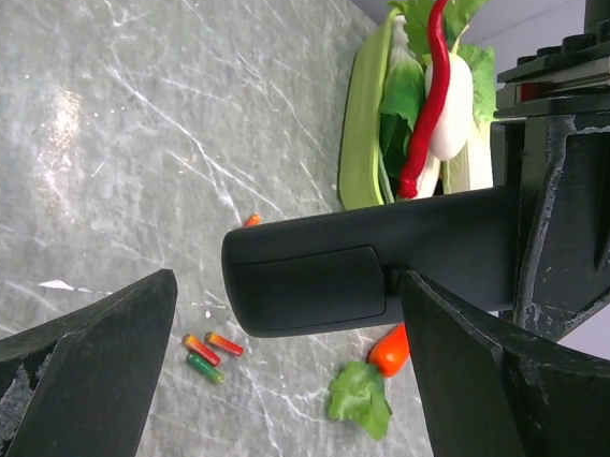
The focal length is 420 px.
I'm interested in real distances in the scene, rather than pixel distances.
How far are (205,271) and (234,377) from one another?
112mm

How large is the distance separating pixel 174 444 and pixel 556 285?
13.96 inches

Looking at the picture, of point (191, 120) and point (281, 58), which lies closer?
point (191, 120)

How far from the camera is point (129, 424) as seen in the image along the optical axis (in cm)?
11.2

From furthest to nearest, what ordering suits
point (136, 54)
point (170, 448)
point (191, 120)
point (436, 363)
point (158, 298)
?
point (191, 120) → point (136, 54) → point (170, 448) → point (158, 298) → point (436, 363)

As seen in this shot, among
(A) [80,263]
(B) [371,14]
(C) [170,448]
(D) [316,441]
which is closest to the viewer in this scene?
(A) [80,263]

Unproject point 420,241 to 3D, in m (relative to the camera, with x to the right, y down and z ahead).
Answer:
(0.040, 0.005, 0.147)

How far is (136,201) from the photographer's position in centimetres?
38.0

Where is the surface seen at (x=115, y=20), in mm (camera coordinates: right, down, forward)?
(-176, -193, 387)

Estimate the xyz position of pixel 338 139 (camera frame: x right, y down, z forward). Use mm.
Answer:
(48, -127, 606)

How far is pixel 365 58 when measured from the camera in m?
0.622

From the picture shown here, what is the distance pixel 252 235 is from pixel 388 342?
0.473m

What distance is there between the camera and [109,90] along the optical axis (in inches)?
14.73

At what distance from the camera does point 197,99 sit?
0.441 meters

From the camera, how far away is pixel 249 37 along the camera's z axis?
19.98 inches

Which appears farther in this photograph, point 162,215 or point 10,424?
point 162,215

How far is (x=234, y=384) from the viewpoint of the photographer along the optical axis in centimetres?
42.8

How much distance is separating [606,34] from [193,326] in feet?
1.239

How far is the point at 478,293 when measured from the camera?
151 millimetres

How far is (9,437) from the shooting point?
0.067 meters

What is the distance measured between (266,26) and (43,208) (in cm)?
35.2

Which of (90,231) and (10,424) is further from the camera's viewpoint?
(90,231)

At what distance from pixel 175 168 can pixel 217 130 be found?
72 mm
